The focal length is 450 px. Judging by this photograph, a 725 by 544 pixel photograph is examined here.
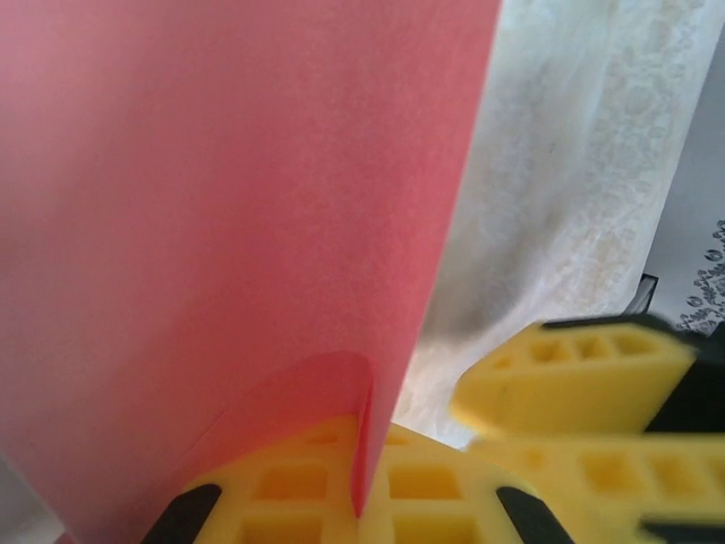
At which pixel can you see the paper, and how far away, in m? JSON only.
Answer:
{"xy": [227, 227], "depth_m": 0.080}

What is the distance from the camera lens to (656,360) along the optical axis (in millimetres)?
100

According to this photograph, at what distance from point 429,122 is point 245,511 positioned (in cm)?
9.5

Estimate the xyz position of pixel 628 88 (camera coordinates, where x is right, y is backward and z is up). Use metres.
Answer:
(0.135, -0.219, 0.093)

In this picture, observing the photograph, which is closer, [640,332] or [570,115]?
[640,332]

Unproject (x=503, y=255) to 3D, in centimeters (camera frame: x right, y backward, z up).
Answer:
(5.8, -17.4, 0.8)

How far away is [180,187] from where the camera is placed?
70mm

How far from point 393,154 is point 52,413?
3.32 inches

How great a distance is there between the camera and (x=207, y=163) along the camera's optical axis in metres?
0.073

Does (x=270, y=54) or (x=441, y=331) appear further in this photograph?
(x=441, y=331)

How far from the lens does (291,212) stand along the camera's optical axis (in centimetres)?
8.9

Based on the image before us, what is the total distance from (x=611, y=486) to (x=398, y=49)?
0.313ft

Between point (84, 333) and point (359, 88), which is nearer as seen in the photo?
point (84, 333)

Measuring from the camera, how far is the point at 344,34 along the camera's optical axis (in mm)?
86

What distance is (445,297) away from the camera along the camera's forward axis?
15.0 cm

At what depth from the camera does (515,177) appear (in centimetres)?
15.9

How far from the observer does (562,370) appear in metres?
0.103

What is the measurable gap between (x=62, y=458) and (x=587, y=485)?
0.285 feet
